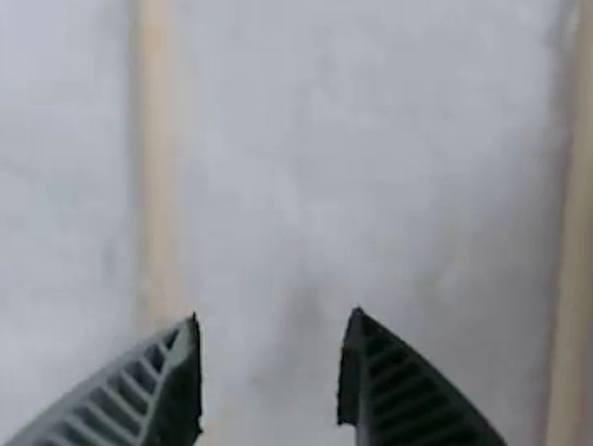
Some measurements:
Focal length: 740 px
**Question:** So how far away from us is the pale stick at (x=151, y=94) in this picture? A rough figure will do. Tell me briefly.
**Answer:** In this image, the depth of the pale stick at (x=151, y=94) is roughly 0.13 m.

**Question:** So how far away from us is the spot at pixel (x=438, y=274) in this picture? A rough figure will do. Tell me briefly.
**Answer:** In this image, the depth of the spot at pixel (x=438, y=274) is roughly 0.14 m.

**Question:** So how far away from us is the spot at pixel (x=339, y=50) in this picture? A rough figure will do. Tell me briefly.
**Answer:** In this image, the depth of the spot at pixel (x=339, y=50) is roughly 0.13 m.

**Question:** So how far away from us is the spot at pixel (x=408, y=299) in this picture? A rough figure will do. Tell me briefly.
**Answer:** In this image, the depth of the spot at pixel (x=408, y=299) is roughly 0.14 m.

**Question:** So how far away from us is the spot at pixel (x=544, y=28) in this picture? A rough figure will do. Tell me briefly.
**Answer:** In this image, the depth of the spot at pixel (x=544, y=28) is roughly 0.13 m.

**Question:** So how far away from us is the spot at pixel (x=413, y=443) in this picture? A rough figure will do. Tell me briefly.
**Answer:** In this image, the depth of the spot at pixel (x=413, y=443) is roughly 0.10 m.

